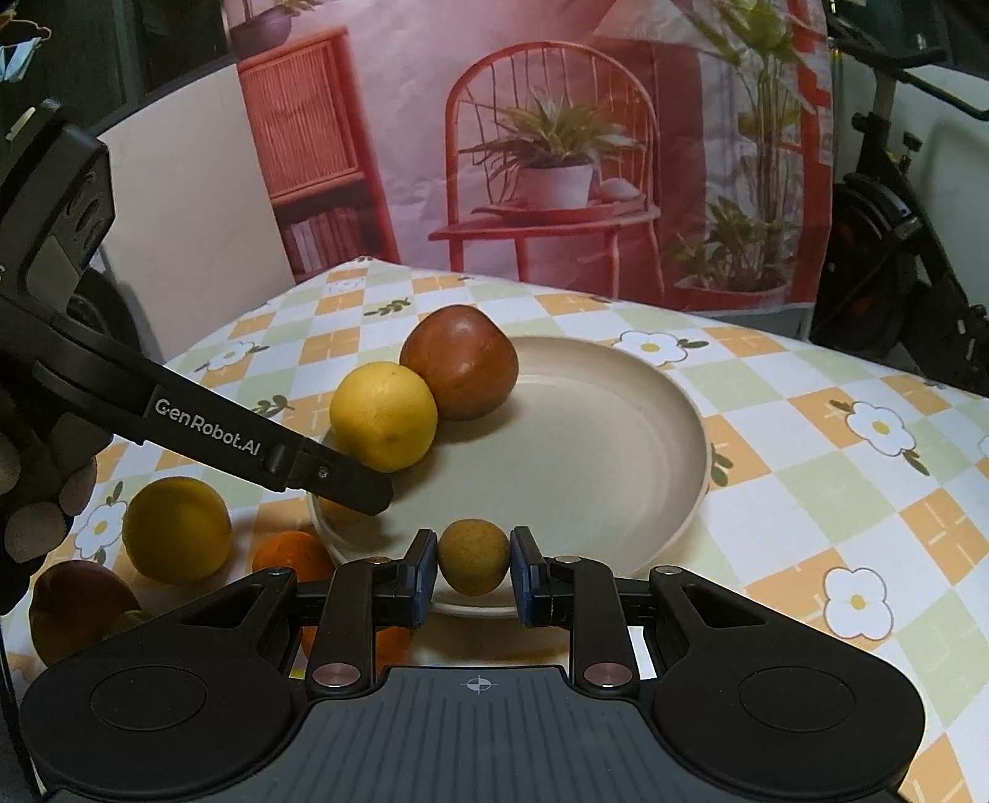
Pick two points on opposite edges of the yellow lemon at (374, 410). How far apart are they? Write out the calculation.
Physical span ≈ 5.5 cm
Endpoints: (336, 391), (432, 440)
Span in pixels = √((432 − 336)² + (440 − 391)²) = 108 px
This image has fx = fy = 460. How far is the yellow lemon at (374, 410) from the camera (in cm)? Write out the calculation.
Distance from the camera = focal length × physical span ÷ span in pixels = 460 × 5.5 ÷ 108 = 23.4 cm
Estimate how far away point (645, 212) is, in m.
0.797
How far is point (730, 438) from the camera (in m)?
0.230
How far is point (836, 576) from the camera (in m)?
0.148
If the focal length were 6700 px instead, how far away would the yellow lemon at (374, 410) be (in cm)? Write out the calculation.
Distance from the camera = focal length × physical span ÷ span in pixels = 6700 × 5.5 ÷ 108 = 341.2 cm
